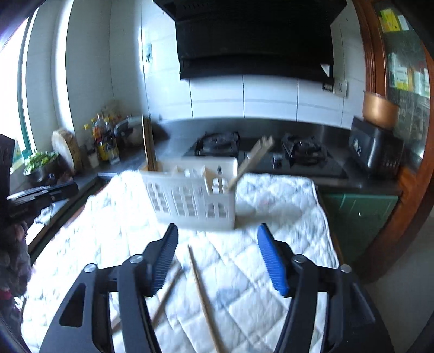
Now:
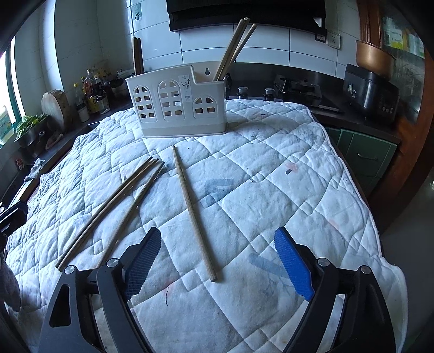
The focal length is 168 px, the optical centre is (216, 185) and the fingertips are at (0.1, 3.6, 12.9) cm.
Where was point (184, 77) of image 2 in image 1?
[197, 185]
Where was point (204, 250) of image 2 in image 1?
[216, 343]
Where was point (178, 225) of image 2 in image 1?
[197, 325]
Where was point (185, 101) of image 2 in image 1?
[198, 205]
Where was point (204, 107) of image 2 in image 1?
[216, 210]
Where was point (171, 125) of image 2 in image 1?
[184, 220]
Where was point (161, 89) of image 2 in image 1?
[175, 192]
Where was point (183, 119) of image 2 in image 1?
[196, 219]
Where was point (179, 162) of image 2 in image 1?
[194, 267]
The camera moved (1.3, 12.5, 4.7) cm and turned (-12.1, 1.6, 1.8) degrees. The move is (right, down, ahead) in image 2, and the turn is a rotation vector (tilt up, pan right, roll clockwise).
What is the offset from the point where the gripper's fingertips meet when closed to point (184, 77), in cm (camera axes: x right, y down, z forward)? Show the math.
Match in image 1: (197, 185)
Lens distortion: too large to triangulate
Depth ≈ 23.9 cm
Right of the camera ≈ -5.5 cm
Down from the camera ≈ -18.4 cm
From the fingertips = (right, down, depth) − fingertips = (-5.5, -18.4, 23.9) − (0.1, 3.6, 12.9) = (-5.6, -22.0, 11.0) cm
Between the fingers? no
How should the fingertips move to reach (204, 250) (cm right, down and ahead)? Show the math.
Match in image 1: (216, 343)
Lens distortion: too large to triangulate
Depth ≈ 15.6 cm
Right of the camera ≈ -1.2 cm
Down from the camera ≈ 6.4 cm
From the fingertips = (right, down, depth) − fingertips = (-1.2, 6.4, 15.6) − (0.1, 3.6, 12.9) = (-1.3, 2.8, 2.7) cm
Between the fingers? no
